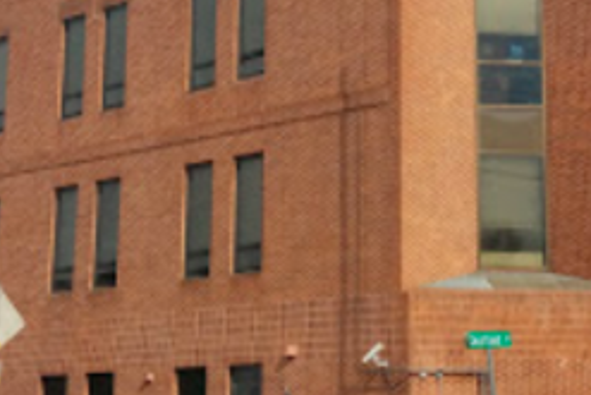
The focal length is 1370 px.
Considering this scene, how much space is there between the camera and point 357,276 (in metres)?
25.1

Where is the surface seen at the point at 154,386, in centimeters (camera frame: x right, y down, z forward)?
(-284, 383, 2852)

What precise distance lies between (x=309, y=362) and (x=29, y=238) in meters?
9.50

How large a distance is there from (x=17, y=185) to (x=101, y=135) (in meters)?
2.96

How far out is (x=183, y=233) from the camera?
2884cm

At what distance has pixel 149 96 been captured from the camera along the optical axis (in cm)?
3025

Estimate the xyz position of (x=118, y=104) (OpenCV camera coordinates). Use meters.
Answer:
(-3.93, -2.09, 31.07)

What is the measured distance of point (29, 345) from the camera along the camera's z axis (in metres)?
31.6

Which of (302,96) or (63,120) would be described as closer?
(302,96)

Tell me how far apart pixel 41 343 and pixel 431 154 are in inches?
422

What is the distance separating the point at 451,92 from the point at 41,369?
1143cm

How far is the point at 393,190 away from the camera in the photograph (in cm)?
2494

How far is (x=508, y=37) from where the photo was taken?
26999 mm

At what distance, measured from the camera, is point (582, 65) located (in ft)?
86.5

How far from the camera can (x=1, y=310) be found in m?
22.0

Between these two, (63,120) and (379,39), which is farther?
(63,120)

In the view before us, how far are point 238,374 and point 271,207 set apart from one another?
10.8 feet

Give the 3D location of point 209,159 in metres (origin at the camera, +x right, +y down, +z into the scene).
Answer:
(-1.76, -0.80, 28.54)

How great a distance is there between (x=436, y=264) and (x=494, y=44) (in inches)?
188

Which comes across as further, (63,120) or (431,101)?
(63,120)

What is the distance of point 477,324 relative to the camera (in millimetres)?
23922
